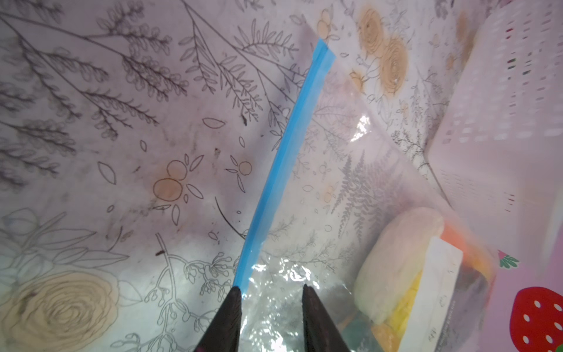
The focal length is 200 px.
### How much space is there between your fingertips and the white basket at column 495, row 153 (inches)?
9.1 inches

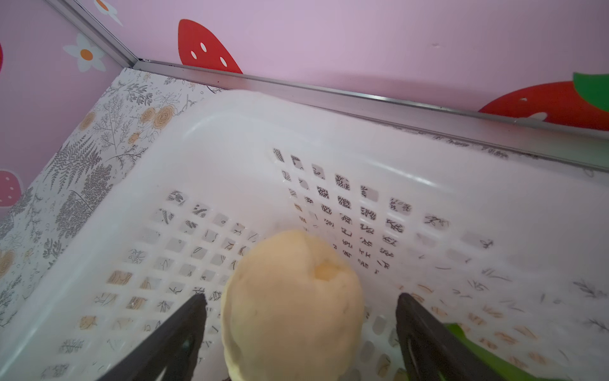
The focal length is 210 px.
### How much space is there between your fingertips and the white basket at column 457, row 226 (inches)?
2.7 inches

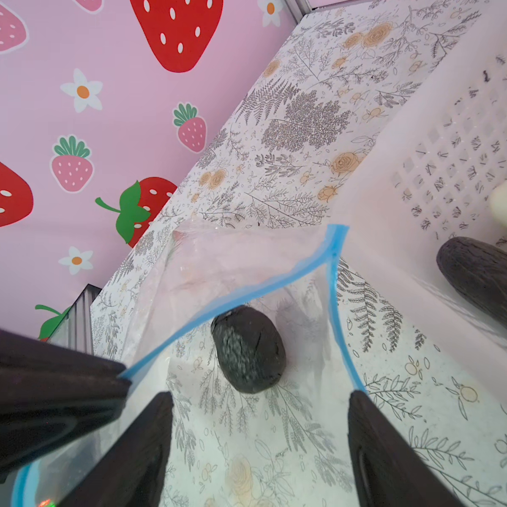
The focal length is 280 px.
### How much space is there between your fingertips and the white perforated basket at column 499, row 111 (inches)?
8.2 inches

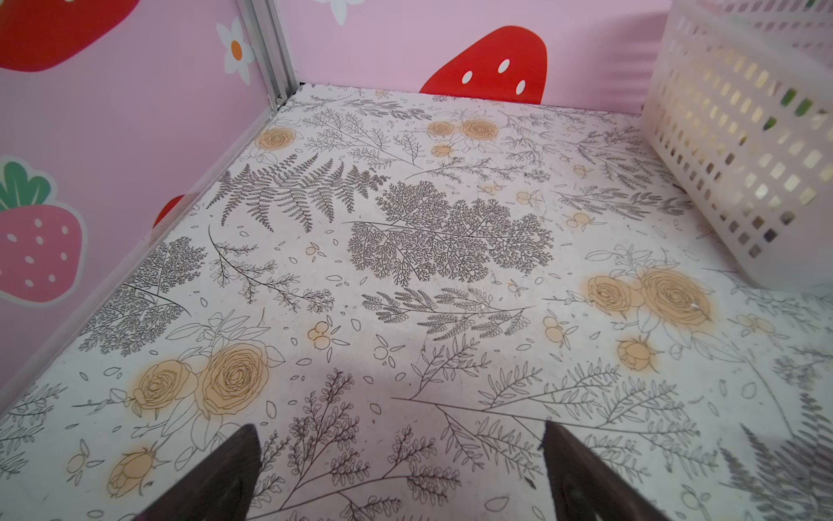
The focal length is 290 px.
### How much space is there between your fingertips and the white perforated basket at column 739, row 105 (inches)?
11.1 inches

